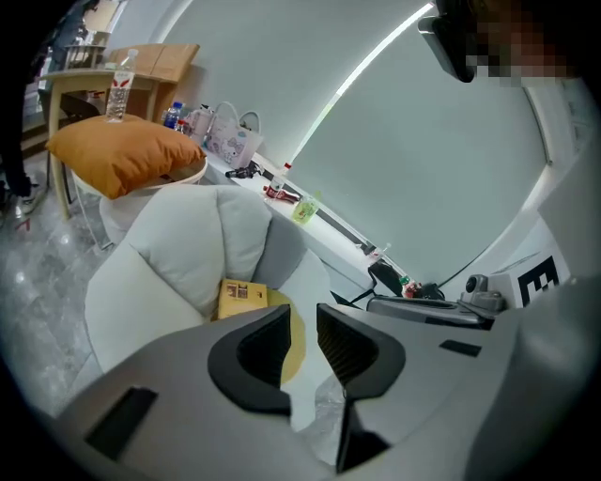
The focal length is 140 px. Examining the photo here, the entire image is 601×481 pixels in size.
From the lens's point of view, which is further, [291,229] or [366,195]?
[366,195]

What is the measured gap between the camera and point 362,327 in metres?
0.06

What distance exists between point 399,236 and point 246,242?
3.191 ft

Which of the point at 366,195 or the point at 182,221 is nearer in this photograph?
the point at 182,221

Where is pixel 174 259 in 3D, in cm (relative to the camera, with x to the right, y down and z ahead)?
(-27.2, 4.6, 23.8)

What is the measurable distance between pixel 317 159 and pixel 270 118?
1.370 feet

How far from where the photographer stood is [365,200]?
813 mm

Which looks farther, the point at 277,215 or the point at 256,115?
the point at 256,115

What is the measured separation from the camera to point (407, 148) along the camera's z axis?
0.61 m

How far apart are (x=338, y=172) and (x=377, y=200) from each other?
0.30 meters

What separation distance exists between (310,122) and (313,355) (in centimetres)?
118.4

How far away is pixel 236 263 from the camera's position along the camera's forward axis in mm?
439

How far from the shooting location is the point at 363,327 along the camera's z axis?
6.3cm

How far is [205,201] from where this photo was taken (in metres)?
0.31

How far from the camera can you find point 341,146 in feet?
2.24

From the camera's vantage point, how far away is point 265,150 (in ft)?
2.80

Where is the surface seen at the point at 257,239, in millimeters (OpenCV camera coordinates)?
(-156, 4, 481)

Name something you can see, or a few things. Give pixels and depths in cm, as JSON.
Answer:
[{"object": "book", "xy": [241, 299], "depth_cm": 41.3}]
